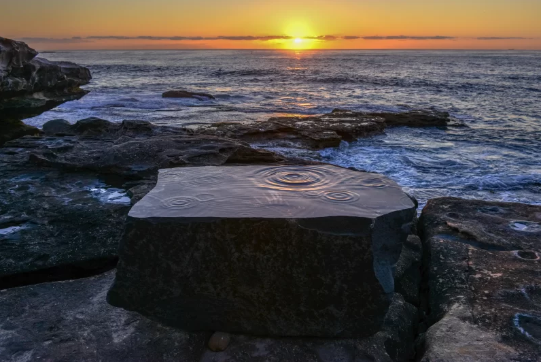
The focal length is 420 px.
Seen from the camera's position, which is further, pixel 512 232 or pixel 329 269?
pixel 512 232

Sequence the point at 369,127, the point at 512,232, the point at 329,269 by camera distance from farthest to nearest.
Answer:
the point at 369,127
the point at 512,232
the point at 329,269

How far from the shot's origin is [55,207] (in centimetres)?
398

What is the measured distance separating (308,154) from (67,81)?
15.6 meters

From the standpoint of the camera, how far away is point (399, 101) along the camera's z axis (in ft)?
58.2

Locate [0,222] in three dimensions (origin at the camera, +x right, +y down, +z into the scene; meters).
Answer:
(-2.35, 0.36, 3.64)

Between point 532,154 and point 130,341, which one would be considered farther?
point 532,154

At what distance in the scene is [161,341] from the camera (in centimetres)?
247

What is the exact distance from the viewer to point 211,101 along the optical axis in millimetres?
17828

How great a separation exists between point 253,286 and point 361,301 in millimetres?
639

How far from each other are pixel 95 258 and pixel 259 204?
158 cm

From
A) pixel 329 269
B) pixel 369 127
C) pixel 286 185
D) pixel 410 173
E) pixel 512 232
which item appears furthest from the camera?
pixel 369 127

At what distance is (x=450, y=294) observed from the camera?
2.73 m

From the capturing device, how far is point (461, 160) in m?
8.02

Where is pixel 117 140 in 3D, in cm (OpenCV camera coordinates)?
(-219, -58, 600)

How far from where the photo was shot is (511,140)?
9813 millimetres

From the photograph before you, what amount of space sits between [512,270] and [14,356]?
315 centimetres

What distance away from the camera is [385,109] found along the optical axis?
1483cm

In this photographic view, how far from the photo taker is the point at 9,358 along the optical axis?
2275 millimetres

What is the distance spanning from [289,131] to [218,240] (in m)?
7.01

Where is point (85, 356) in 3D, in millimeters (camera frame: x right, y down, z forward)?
(-1026, 973, 2312)

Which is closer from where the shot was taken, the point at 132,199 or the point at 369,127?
the point at 132,199

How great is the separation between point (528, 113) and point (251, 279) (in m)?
14.3
